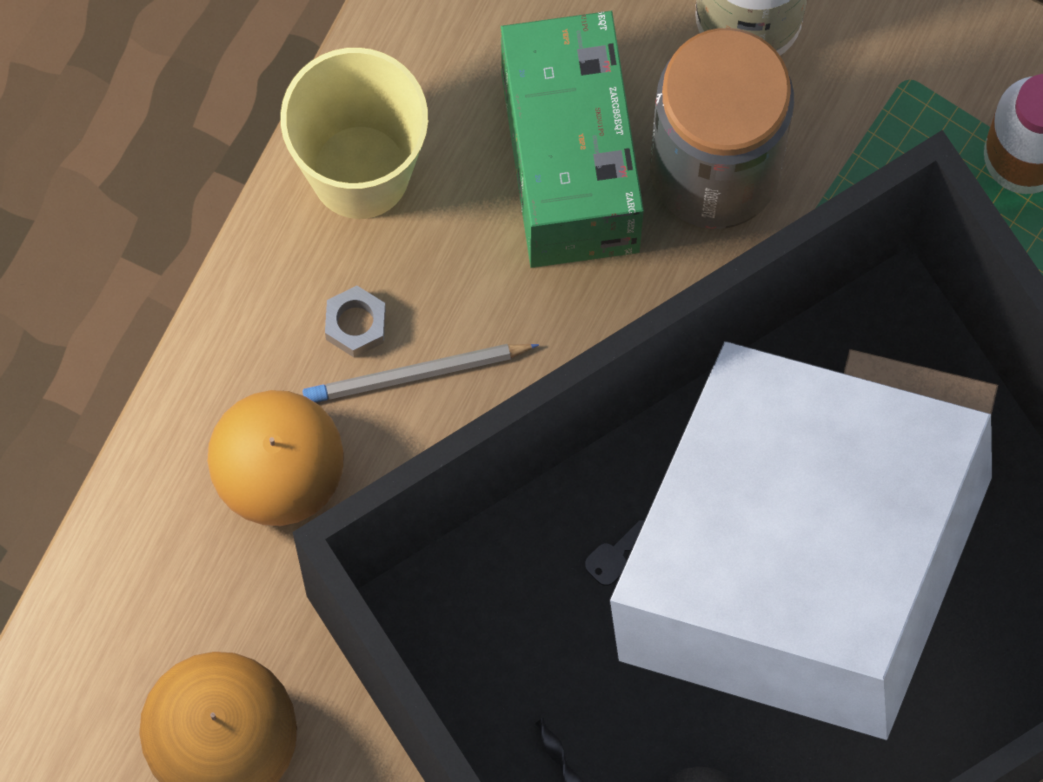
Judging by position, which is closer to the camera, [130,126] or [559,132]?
[559,132]

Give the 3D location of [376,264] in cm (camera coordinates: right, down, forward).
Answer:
(-8.1, -7.0, 263.2)

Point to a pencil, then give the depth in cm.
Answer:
(415, 372), 260.8 cm

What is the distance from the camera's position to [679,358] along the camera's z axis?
2536 millimetres

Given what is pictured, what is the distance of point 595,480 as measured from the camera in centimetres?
259.8

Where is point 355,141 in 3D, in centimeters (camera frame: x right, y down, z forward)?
(-9.3, -14.0, 264.4)

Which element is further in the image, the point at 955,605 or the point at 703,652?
the point at 955,605

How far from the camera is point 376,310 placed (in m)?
2.608

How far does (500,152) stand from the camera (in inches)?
104.21

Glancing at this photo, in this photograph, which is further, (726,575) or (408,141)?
(408,141)

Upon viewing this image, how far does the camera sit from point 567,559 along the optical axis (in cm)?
258.8

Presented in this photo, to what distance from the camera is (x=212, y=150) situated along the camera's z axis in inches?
137.60

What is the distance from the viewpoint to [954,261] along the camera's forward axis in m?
2.557

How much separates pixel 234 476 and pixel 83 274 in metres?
0.954

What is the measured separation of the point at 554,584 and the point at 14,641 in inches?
11.66

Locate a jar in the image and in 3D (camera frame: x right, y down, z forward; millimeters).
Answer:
(720, 128), at (105, -139, 2492)

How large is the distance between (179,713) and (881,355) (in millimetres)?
441

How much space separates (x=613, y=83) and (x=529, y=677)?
12.82 inches

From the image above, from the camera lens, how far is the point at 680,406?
260.9 centimetres
